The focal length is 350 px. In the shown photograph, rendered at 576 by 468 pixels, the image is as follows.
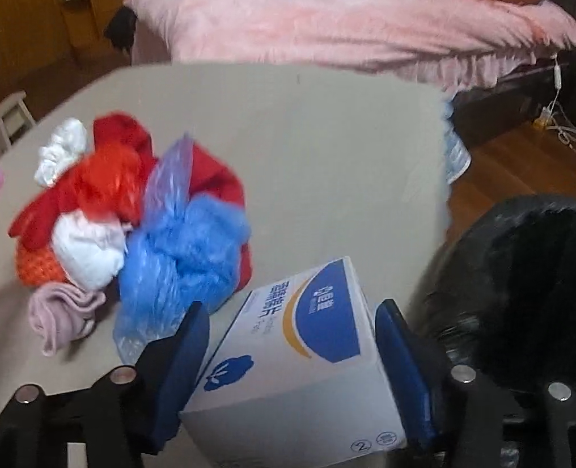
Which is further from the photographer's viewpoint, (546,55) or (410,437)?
(546,55)

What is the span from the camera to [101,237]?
0.576 ft

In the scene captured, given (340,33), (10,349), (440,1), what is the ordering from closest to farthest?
(10,349)
(340,33)
(440,1)

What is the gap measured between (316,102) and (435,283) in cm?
27.0

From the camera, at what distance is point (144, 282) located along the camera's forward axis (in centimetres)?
17.4

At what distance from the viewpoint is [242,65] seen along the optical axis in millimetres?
478

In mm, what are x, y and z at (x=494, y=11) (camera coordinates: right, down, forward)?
(723, -769, 872)

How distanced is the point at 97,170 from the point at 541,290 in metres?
0.356

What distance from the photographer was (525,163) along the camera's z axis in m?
1.079

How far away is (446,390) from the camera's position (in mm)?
69

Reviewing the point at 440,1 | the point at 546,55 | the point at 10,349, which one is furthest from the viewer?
the point at 546,55

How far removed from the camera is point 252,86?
1.386 ft

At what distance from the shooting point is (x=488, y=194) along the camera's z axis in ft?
3.199

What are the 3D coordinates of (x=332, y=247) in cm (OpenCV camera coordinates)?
(3.1, 0.9, 23.9)

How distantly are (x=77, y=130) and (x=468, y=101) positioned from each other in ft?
3.418

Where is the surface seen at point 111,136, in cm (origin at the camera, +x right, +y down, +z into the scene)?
(-15.0, -8.1, 26.0)

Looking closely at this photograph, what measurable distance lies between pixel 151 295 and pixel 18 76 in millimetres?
3815

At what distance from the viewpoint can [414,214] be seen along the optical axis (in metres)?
0.255

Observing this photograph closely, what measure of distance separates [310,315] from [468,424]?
6.8cm

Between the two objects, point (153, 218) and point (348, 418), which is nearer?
point (348, 418)

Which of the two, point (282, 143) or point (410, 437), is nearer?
point (410, 437)

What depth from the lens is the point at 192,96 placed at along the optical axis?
0.419 m

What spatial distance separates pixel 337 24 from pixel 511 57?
30.17 inches
